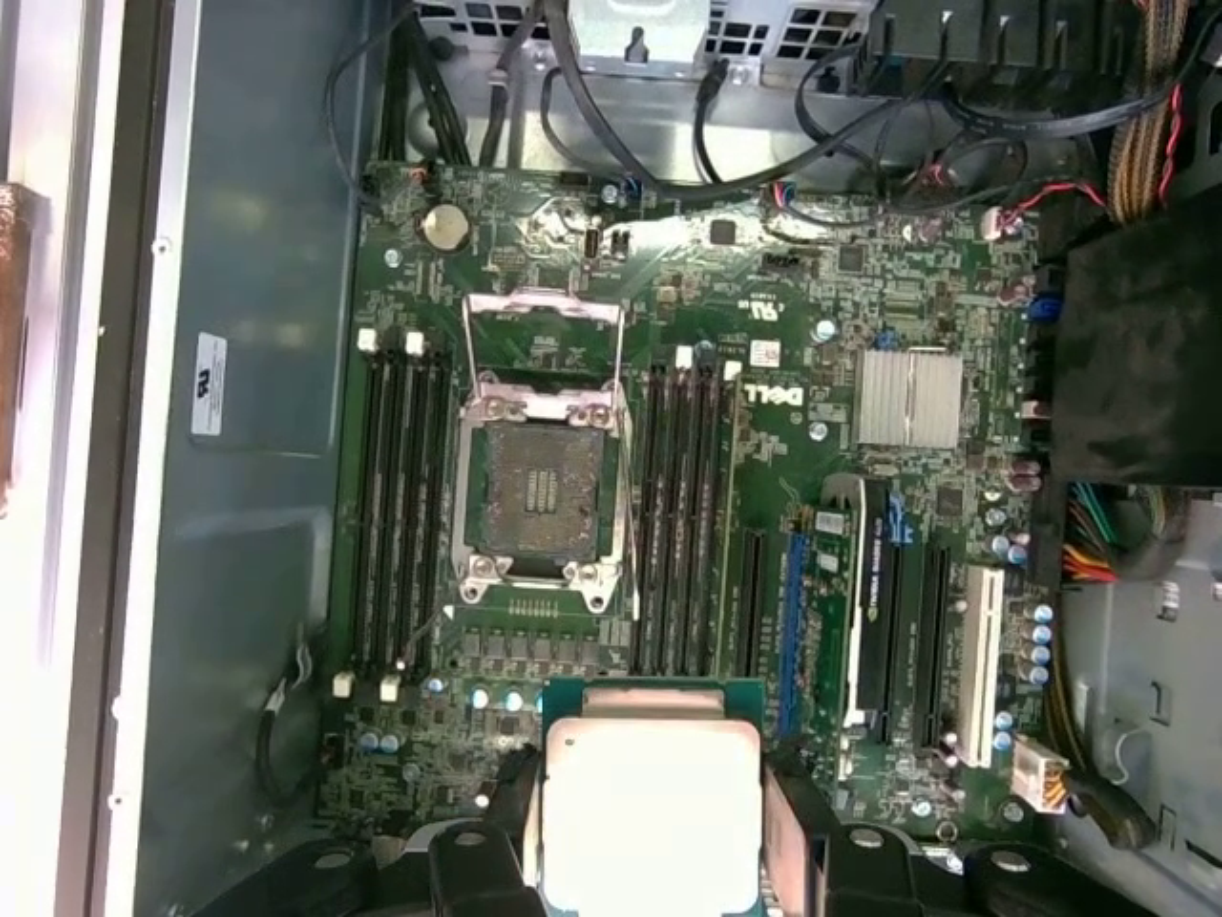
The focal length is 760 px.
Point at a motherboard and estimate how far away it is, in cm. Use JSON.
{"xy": [659, 440], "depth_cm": 33.6}
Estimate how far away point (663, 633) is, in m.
0.335
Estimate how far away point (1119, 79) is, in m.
0.268
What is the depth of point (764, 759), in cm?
14.9
